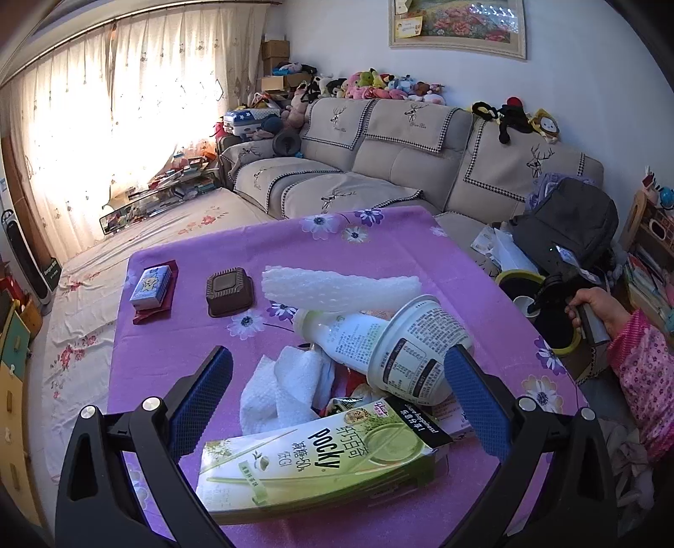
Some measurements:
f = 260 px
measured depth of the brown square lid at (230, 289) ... 13 inches
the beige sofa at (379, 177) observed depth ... 60 inches
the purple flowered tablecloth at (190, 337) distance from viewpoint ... 12 inches
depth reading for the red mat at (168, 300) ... 13 inches
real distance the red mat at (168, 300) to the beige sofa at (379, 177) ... 57 inches
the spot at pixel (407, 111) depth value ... 51 inches
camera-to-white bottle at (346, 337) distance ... 9 inches
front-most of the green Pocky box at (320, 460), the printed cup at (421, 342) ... The green Pocky box
